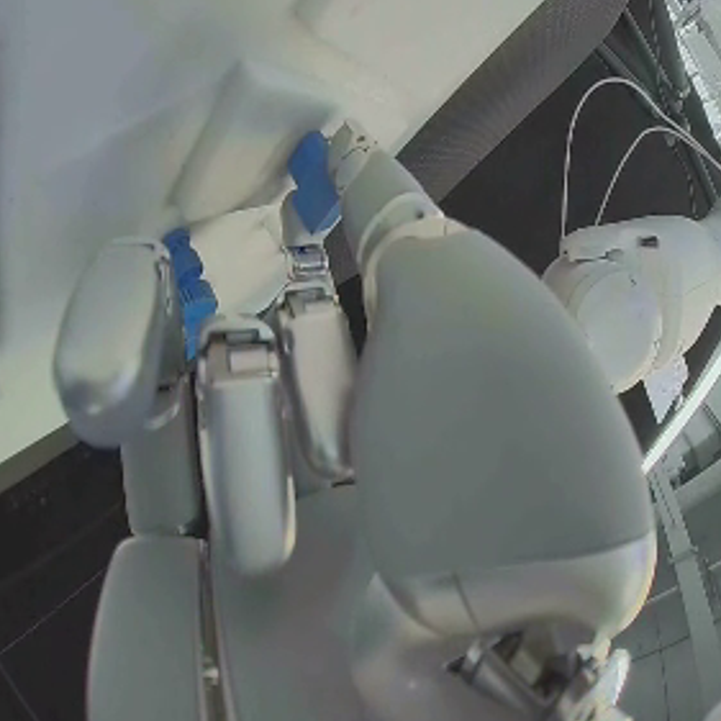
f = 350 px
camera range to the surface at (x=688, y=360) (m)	0.902
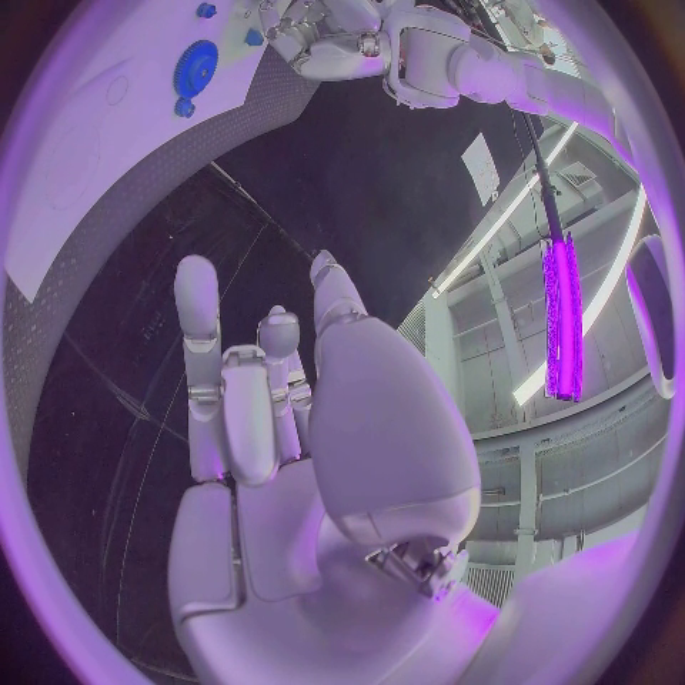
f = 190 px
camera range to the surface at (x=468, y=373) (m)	2.368
